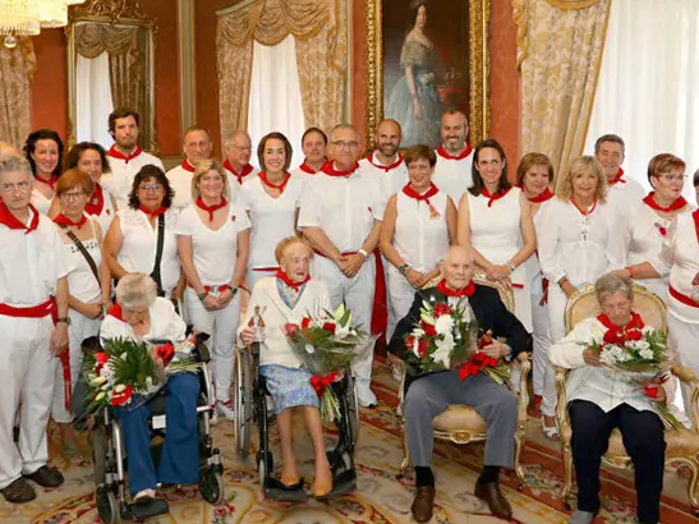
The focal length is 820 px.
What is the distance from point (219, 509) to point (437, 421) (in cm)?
128

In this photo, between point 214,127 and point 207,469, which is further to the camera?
point 214,127

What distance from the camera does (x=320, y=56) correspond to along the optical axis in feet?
28.8

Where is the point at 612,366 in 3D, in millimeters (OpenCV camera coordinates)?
(1300, 514, 4041)

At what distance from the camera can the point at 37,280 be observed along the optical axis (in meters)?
4.36

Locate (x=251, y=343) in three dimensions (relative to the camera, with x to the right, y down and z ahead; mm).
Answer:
(-551, 456, 4635)

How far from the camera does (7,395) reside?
442 centimetres

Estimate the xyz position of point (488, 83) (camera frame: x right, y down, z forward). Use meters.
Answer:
(1.23, -1.58, 7.27)

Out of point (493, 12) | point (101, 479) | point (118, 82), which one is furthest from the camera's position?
point (118, 82)

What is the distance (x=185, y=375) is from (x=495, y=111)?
160 inches

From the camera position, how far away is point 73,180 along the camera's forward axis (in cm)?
493

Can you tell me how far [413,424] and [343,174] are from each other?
218 centimetres

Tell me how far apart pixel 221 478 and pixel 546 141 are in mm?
3785

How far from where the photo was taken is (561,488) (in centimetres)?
461

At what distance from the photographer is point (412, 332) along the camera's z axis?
14.8ft

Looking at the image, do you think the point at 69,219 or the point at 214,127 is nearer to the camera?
the point at 69,219

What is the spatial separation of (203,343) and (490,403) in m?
1.66

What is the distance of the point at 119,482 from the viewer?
419 cm

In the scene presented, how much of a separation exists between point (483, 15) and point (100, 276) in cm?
405

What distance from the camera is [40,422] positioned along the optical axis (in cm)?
473

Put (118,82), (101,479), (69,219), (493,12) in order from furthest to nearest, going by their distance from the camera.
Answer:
(118,82)
(493,12)
(69,219)
(101,479)

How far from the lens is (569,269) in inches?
208

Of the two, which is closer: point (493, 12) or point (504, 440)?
point (504, 440)
